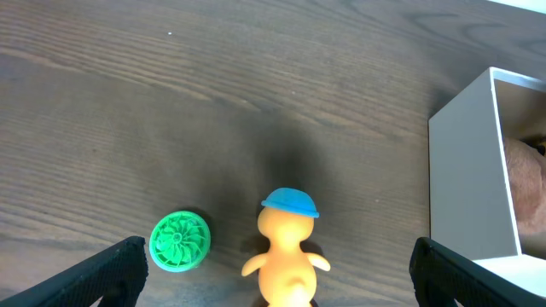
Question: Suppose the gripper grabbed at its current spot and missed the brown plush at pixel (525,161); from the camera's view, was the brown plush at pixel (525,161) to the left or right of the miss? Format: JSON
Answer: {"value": "right"}

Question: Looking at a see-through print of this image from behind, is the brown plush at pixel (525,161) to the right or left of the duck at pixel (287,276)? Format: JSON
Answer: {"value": "left"}

